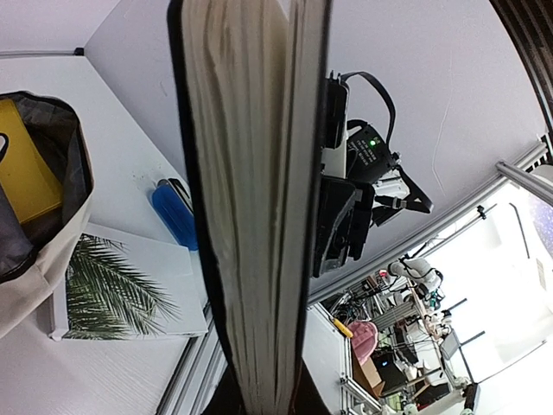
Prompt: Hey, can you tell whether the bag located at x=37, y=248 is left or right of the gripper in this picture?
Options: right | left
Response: left

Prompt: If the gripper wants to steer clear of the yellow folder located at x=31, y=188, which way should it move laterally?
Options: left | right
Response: right

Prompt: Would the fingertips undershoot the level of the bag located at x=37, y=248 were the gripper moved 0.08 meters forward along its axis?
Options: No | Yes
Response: Yes

